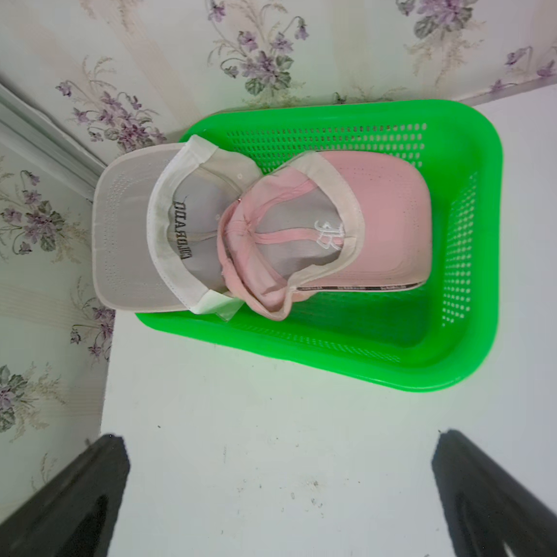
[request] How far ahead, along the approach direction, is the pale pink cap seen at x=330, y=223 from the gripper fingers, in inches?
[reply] 13 in
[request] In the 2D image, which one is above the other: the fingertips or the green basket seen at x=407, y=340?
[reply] the green basket seen at x=407, y=340
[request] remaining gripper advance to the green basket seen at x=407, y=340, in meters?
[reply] 0.21 m
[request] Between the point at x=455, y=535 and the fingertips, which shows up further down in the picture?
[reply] the point at x=455, y=535
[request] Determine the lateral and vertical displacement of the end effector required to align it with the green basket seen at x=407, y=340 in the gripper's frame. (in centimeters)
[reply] right by 14 cm and down by 14 cm
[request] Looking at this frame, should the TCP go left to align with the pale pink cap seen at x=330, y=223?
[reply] no
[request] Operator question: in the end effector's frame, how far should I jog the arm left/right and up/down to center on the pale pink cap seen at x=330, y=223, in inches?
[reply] right by 2 in and down by 2 in
